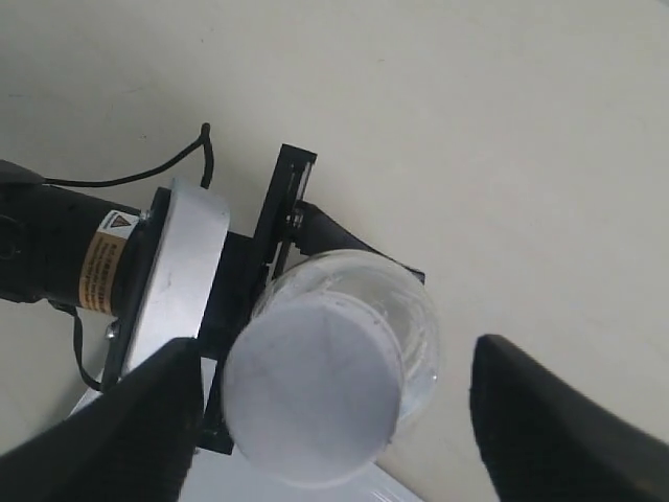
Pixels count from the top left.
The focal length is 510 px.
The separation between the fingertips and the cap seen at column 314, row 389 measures 1.6 cm.
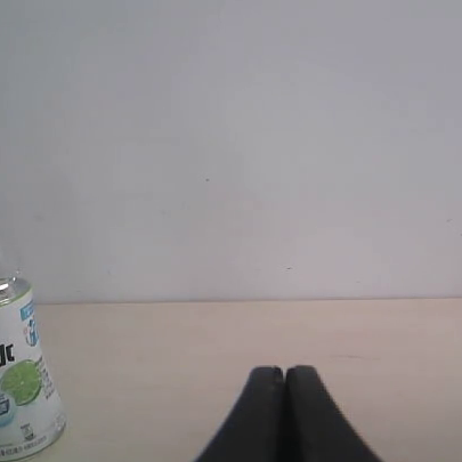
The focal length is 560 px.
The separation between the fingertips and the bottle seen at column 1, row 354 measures 36.6 cm.
